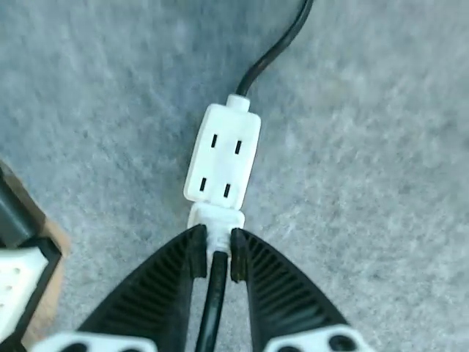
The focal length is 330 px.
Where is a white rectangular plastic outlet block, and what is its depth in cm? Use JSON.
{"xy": [223, 154], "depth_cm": 16.0}
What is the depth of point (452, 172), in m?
0.19
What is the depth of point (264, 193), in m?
0.19
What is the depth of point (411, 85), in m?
0.18
